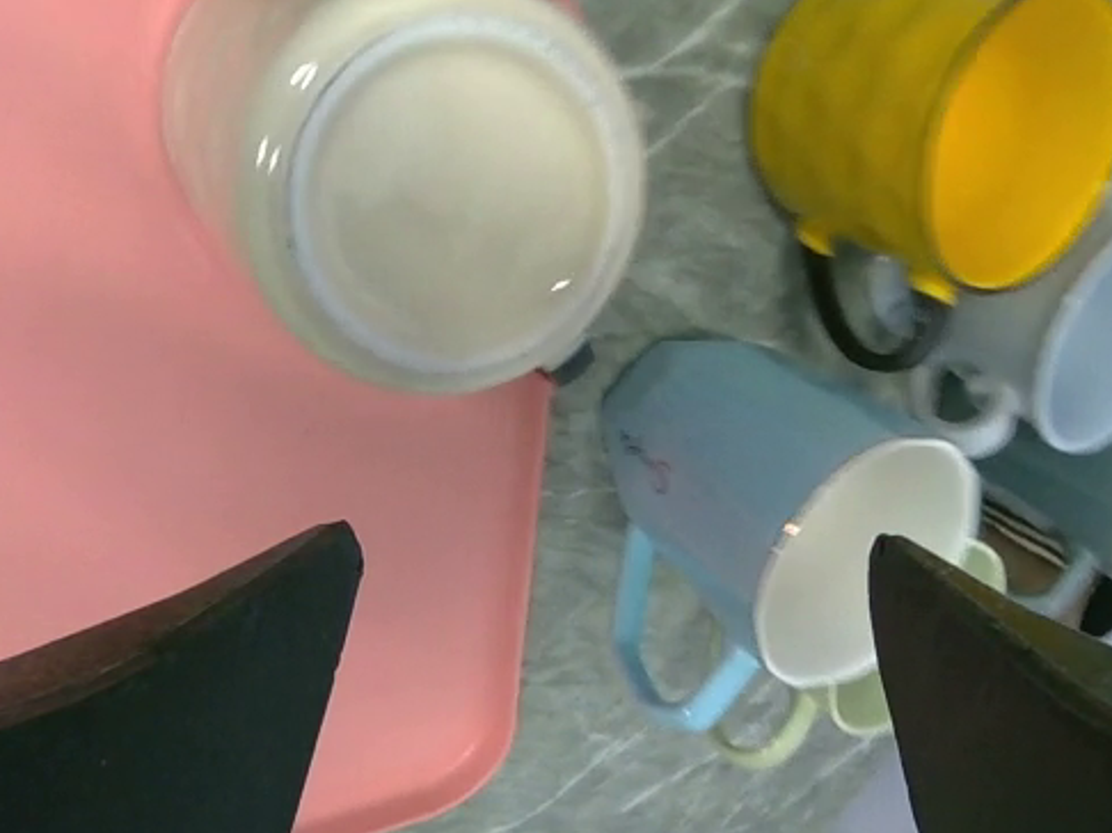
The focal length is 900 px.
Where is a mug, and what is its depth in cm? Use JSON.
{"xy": [763, 477], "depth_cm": 24.2}
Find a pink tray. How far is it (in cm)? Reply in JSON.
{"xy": [126, 431], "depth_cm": 23.9}
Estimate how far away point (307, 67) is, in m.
0.144
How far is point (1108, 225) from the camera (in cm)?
28.3
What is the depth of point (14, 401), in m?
0.222
